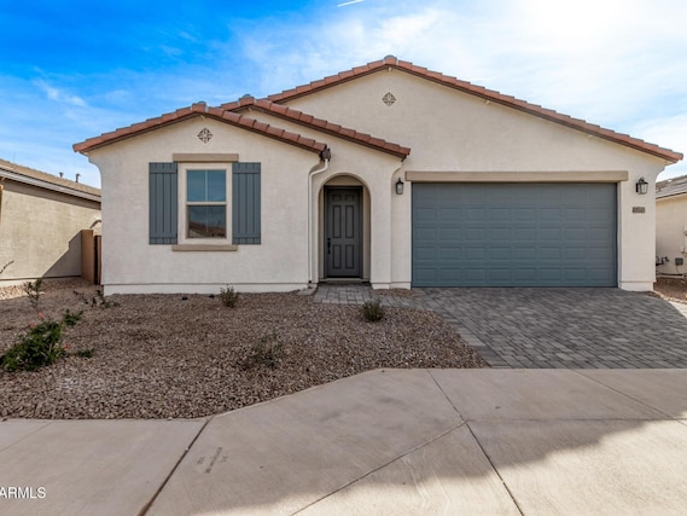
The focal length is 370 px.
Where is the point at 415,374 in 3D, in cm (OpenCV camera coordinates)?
(79, 126, 406)

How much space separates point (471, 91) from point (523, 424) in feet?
28.9

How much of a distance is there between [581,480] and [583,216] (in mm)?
9053

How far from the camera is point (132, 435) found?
273 cm

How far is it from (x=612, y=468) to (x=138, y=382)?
12.7 ft

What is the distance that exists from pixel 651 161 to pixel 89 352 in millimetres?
12339

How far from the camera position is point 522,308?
7279mm

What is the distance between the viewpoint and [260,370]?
3902 millimetres

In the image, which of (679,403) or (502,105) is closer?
(679,403)

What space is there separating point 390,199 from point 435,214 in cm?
138

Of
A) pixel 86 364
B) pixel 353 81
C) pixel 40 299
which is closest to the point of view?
pixel 86 364

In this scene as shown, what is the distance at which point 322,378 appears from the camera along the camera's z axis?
3.91 meters

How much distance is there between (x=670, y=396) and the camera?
3.45 meters

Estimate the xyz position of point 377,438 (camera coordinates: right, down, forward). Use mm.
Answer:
(247, 1308, 2717)

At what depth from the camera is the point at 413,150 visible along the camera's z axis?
964 centimetres

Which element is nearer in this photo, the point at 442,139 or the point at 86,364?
the point at 86,364

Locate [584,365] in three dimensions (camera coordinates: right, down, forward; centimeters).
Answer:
(285, 127, 439)

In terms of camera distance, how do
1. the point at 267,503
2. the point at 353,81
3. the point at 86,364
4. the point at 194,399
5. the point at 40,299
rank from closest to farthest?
the point at 267,503 < the point at 194,399 < the point at 86,364 < the point at 40,299 < the point at 353,81

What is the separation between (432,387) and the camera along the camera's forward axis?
3680mm

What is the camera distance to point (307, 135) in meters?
9.02

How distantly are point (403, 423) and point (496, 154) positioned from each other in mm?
8504

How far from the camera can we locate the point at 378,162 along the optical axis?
8.87 metres
